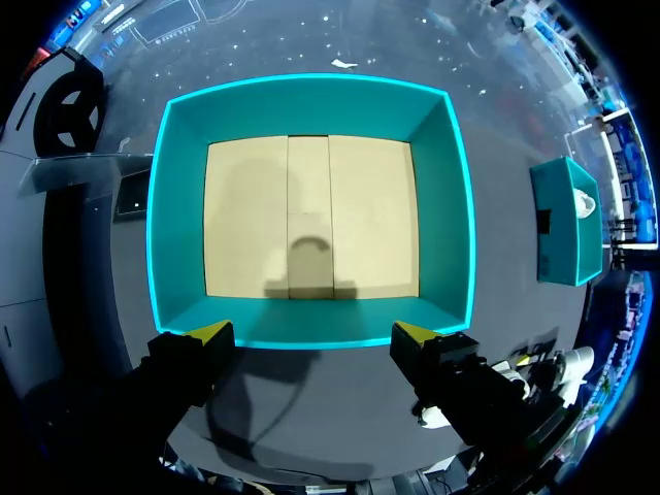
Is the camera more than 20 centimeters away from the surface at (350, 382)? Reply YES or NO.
YES.
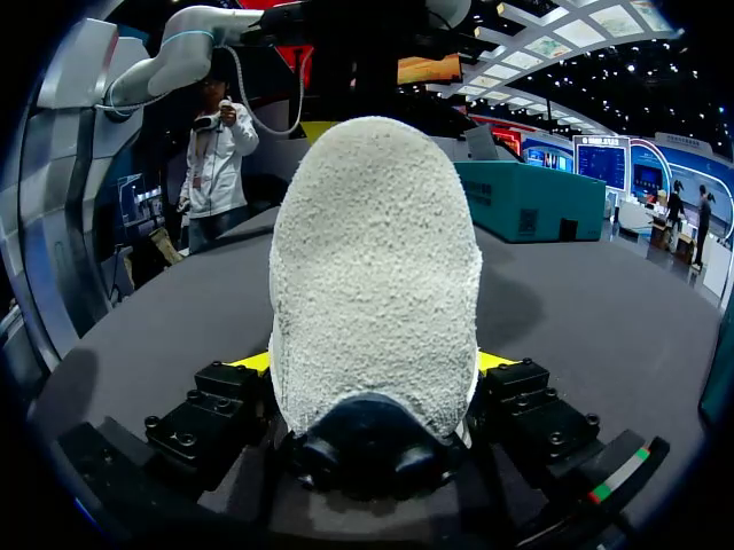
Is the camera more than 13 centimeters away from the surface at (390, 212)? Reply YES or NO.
NO.
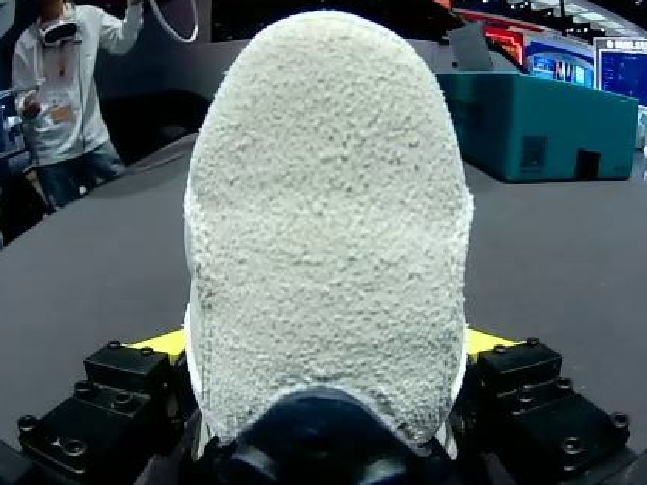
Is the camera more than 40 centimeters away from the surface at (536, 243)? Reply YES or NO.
NO.
